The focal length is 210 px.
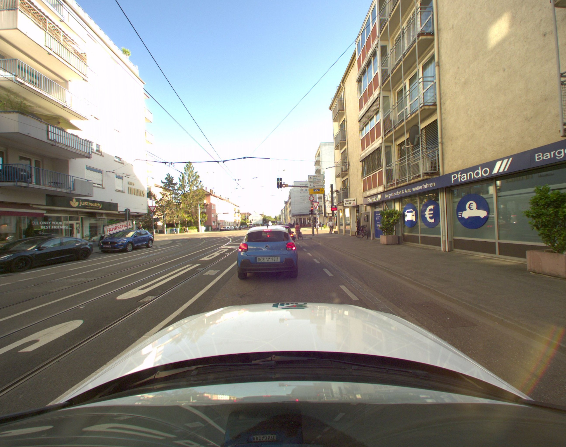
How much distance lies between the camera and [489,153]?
6.48 m

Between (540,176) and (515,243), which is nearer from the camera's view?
(515,243)

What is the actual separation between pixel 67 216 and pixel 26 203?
3.24 meters

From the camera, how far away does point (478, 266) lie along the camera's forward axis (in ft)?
18.9

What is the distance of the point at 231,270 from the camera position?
7.20m

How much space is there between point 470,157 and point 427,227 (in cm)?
335

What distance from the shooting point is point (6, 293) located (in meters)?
5.35

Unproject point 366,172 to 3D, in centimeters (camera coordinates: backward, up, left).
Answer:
(-1417, 328, -529)

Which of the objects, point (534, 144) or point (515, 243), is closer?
point (534, 144)

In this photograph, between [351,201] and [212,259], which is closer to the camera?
[212,259]

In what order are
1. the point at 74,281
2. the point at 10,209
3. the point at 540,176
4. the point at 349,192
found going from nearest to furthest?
the point at 74,281
the point at 540,176
the point at 10,209
the point at 349,192

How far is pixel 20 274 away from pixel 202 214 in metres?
56.0

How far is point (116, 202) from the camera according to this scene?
19.5m

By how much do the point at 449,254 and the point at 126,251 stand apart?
18.9 metres

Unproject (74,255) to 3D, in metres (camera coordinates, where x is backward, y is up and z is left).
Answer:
(-11.59, -1.82, 11.62)

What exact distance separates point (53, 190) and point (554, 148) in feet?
70.5

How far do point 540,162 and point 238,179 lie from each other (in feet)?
55.8

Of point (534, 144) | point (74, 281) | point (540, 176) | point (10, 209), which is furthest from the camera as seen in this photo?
point (10, 209)

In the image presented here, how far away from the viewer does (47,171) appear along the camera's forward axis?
12.5 m

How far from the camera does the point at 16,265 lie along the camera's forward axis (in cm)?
898

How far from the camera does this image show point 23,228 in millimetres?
12939

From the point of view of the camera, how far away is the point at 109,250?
14394 millimetres

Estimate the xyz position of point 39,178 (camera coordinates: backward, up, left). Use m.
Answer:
(-14.66, 2.97, 17.13)
